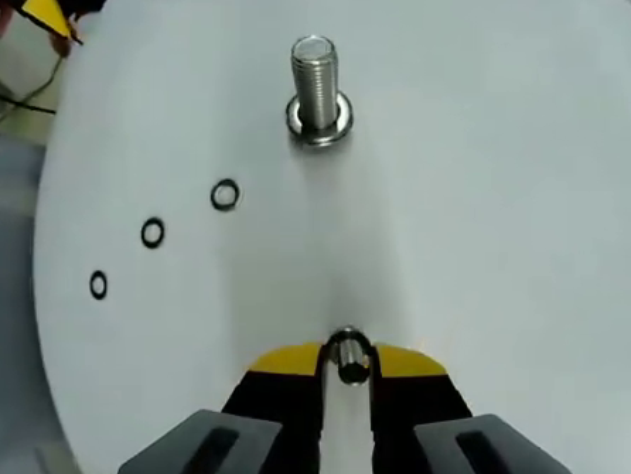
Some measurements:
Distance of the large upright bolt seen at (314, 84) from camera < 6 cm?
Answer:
no
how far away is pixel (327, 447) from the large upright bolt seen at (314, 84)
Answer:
17.8 cm
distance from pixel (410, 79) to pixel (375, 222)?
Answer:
10.0 cm
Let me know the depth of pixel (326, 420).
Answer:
13.6 cm
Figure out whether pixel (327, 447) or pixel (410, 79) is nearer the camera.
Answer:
pixel (327, 447)
